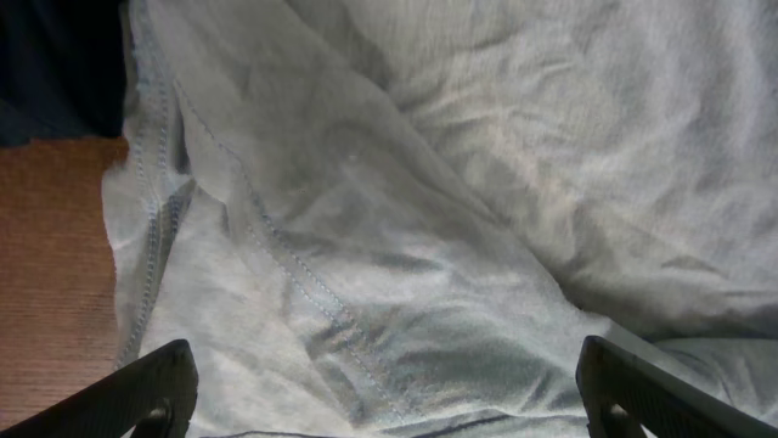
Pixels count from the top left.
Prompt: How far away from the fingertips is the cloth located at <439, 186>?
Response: 55 mm.

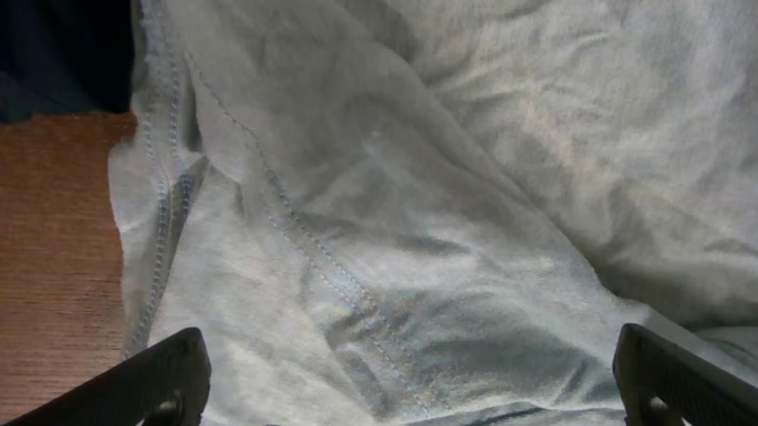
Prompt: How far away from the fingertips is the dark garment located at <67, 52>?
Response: 110 mm.

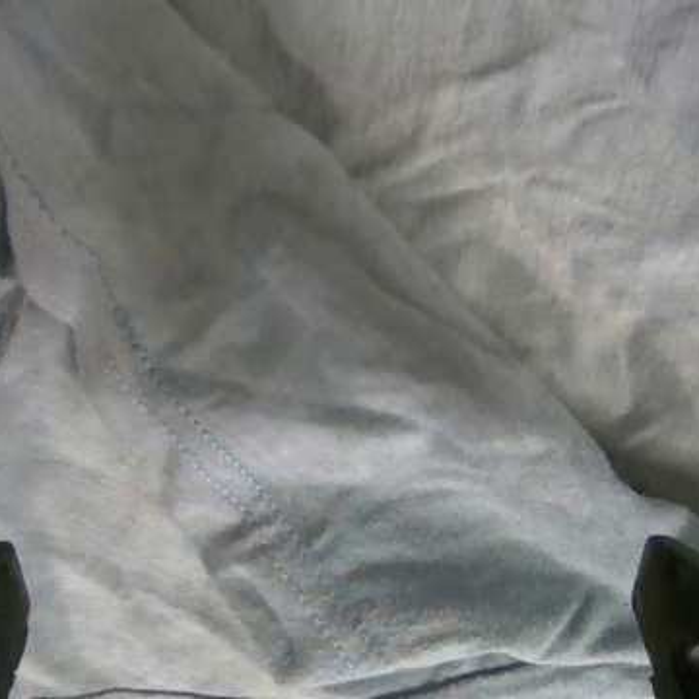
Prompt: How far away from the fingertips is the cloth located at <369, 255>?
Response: 58 mm.

